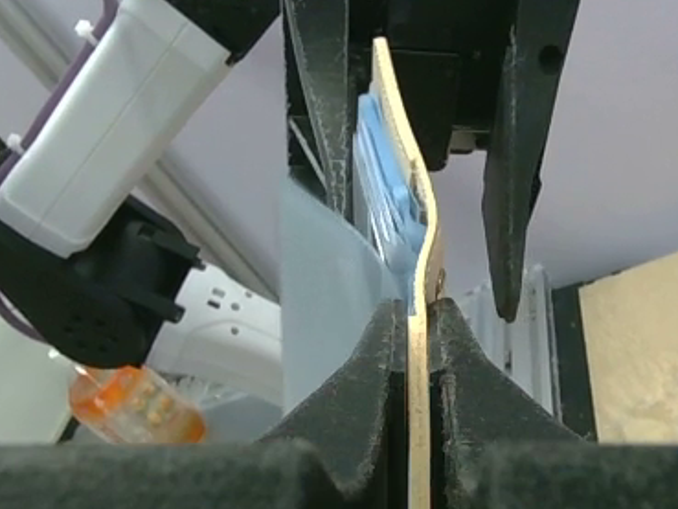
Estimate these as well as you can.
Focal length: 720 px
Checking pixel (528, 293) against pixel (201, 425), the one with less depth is pixel (528, 293).
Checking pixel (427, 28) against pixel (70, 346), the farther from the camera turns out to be pixel (70, 346).
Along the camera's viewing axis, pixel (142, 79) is 354 mm out.
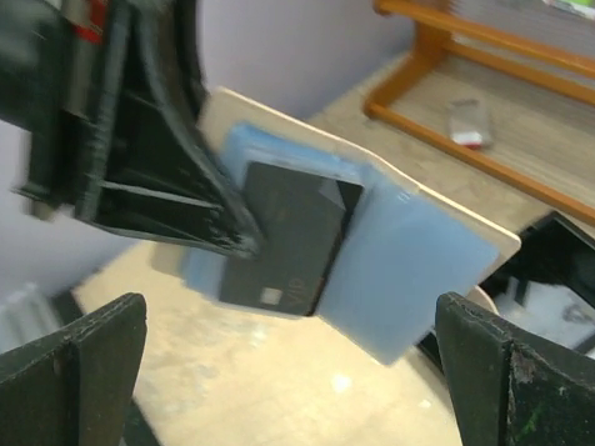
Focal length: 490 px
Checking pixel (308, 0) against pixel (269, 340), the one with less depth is pixel (269, 340).
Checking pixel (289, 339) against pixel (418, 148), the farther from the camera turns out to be pixel (418, 148).
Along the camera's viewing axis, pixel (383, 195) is 219 mm out.
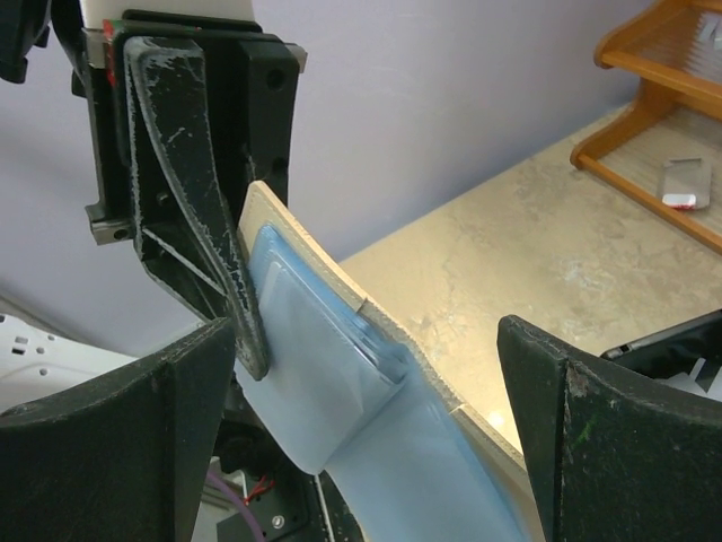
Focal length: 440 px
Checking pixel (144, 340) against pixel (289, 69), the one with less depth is pixel (289, 69).
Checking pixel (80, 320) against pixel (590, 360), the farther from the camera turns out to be pixel (80, 320).
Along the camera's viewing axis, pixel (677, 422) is 63 mm out.
